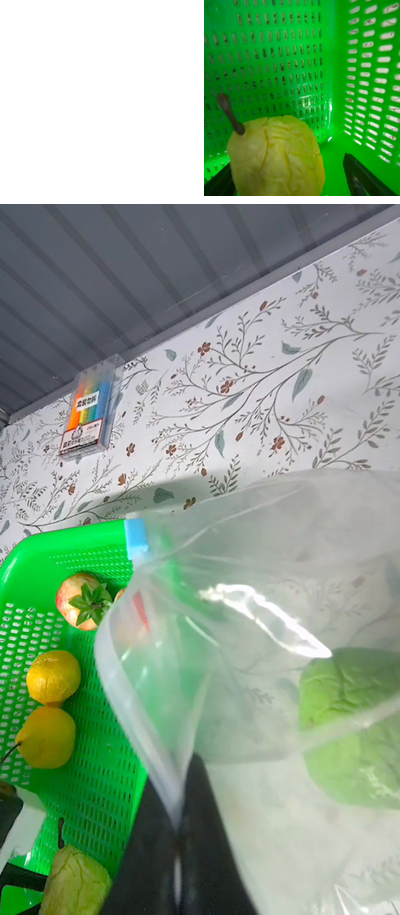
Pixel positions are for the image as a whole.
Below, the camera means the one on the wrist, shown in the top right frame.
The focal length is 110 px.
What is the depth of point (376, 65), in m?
0.085
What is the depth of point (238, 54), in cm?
8.8
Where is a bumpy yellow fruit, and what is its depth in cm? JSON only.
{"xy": [277, 156], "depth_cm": 6.3}
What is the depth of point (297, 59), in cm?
10.3
